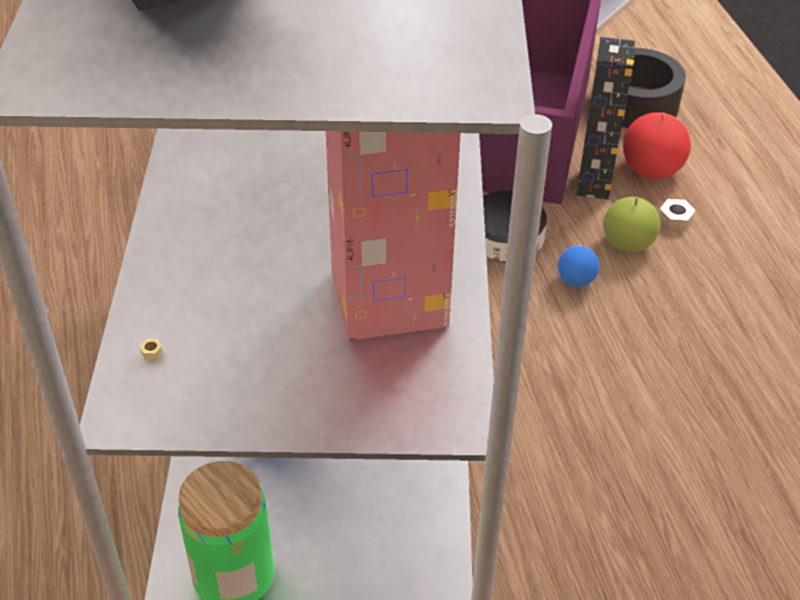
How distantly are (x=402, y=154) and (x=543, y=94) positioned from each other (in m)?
0.800

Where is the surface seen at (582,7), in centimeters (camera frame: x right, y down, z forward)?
(22.2, -35.5, 141.2)

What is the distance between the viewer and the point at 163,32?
60.3cm

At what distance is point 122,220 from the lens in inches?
50.60

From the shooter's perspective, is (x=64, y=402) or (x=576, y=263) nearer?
(x=64, y=402)

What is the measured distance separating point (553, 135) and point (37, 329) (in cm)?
73.0

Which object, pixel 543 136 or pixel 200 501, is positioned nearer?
pixel 543 136

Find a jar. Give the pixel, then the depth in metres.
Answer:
[226,532], 0.865 metres

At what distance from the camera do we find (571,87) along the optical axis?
4.152 feet

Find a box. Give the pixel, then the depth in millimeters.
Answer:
[605,116], 1239 millimeters

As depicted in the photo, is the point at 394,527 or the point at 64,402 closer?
the point at 64,402

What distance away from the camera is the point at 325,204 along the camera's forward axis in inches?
35.57

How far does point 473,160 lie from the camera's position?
944 millimetres

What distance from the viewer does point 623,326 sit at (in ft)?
3.868

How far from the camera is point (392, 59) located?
0.588m

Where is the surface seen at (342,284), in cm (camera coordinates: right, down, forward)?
(-3.9, -1.0, 78.3)

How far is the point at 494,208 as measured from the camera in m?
1.252

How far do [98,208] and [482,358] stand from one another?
0.657m

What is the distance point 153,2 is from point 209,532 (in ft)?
1.353
